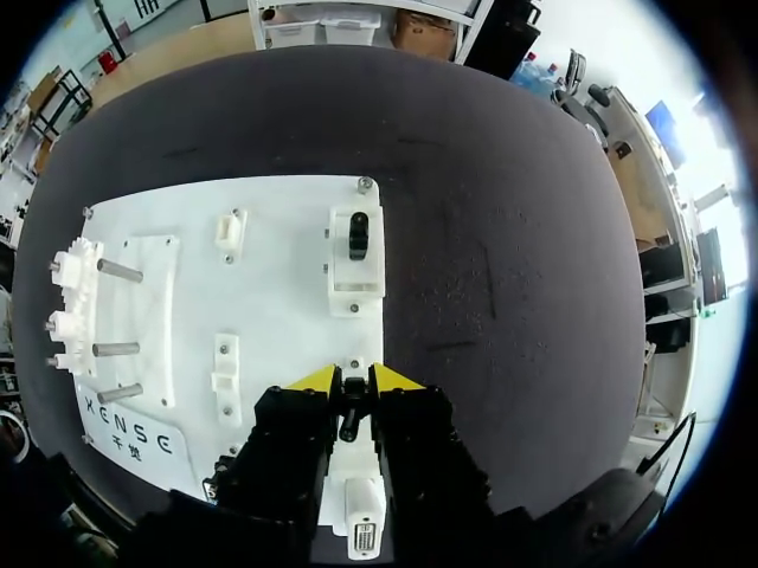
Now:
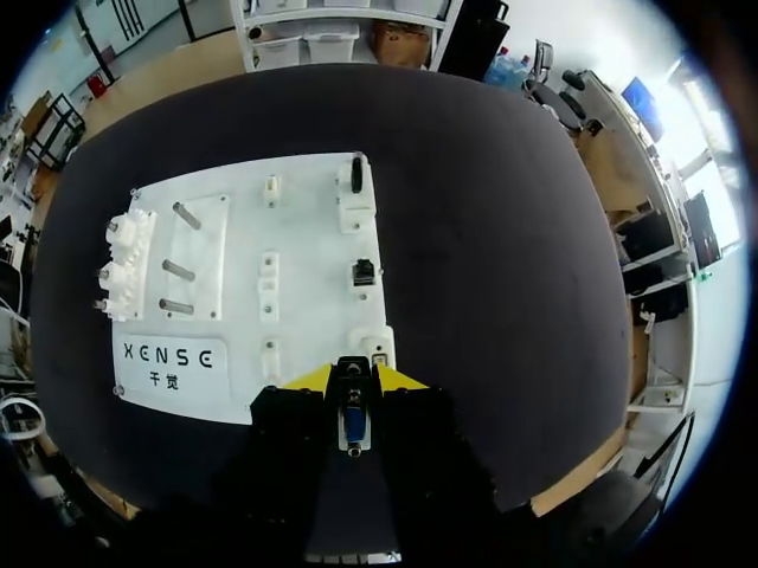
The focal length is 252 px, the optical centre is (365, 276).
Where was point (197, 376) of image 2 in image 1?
[158, 457]
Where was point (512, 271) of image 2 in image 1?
[547, 357]
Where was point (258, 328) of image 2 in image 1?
[218, 429]
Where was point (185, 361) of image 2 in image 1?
[144, 438]
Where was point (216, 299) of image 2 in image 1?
[165, 386]
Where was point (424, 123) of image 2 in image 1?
[461, 137]
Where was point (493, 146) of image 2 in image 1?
[542, 177]
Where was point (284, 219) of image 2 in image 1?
[247, 283]
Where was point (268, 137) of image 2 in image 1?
[241, 144]
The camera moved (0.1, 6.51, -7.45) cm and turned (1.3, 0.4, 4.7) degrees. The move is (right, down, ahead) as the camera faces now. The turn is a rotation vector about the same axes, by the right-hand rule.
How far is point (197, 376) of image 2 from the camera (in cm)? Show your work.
Match in image 1: (158, 457)
Lens distortion: too large to triangulate
Depth ≈ 17.0 cm
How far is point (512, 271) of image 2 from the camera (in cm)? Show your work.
Match in image 1: (547, 357)
Lens distortion: too large to triangulate
Depth ≈ 23.7 cm
